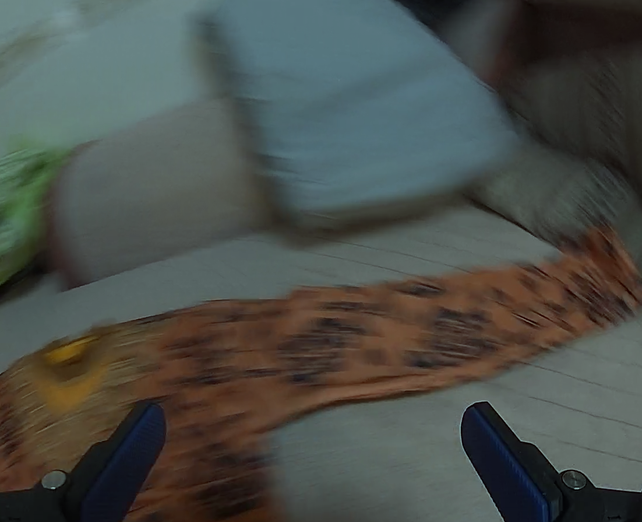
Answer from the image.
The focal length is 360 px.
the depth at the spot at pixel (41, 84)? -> 63.6 cm
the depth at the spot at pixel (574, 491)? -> 5.4 cm
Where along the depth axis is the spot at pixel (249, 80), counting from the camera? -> 45.7 cm
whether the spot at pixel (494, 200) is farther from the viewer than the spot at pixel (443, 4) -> No
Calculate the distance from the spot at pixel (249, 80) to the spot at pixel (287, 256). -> 25.8 cm
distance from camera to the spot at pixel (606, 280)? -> 31.4 cm
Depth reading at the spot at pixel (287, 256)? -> 46.8 cm
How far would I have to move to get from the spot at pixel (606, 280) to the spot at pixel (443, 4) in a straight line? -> 60.1 cm
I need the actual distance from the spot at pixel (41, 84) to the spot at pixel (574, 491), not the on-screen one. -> 110.7 cm
